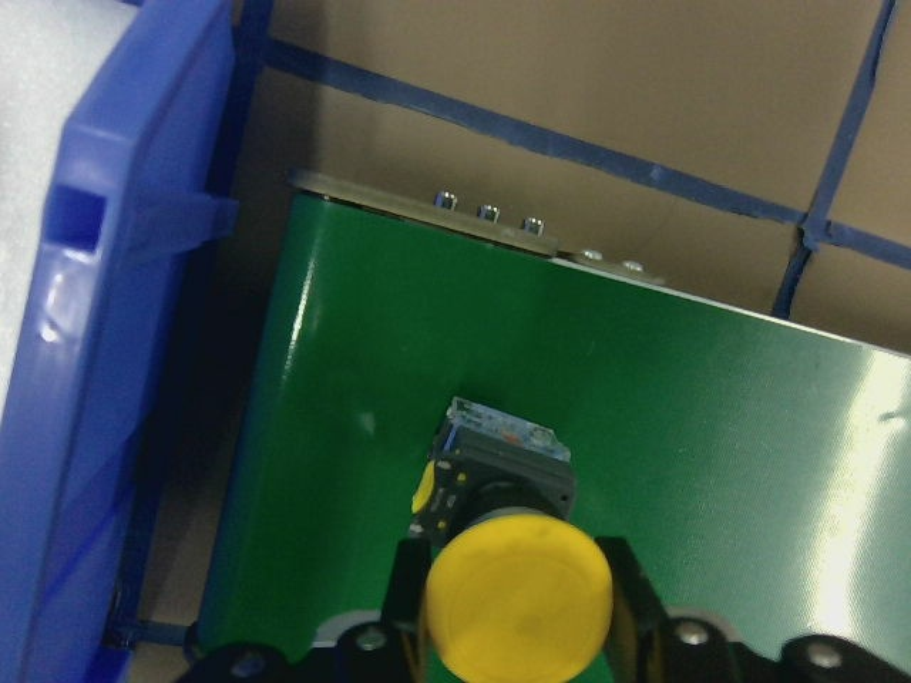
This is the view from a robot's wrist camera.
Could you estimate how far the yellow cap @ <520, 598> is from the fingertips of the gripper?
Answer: 33mm away.
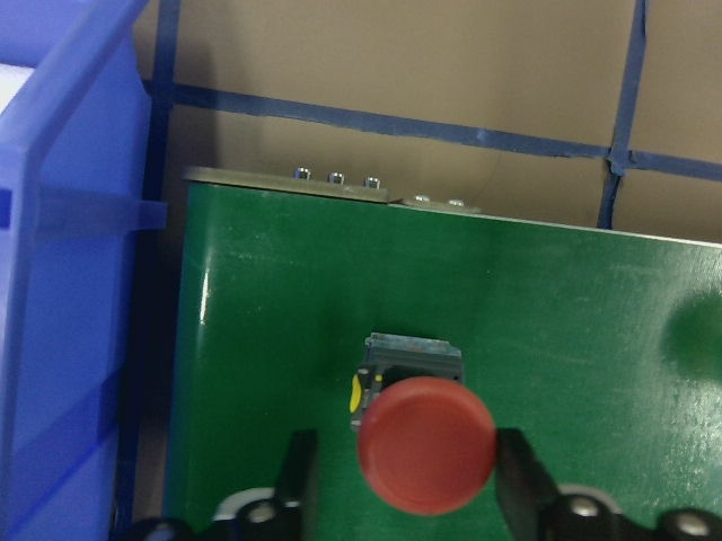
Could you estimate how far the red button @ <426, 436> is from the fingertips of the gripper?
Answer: 20mm away.
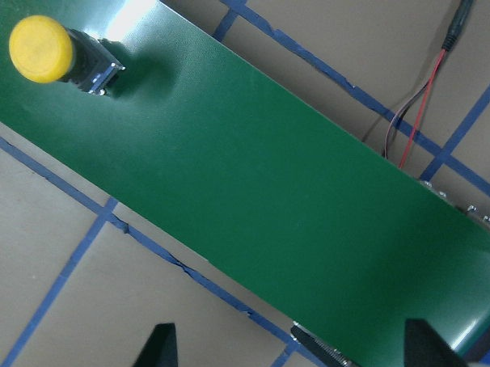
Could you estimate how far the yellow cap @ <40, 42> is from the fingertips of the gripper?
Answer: 237mm away.
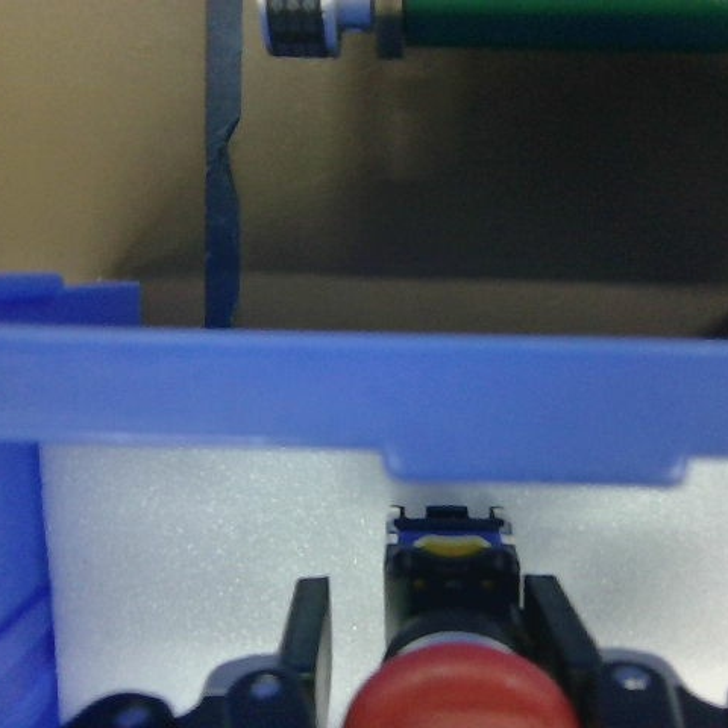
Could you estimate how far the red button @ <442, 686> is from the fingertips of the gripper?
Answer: 47mm away.
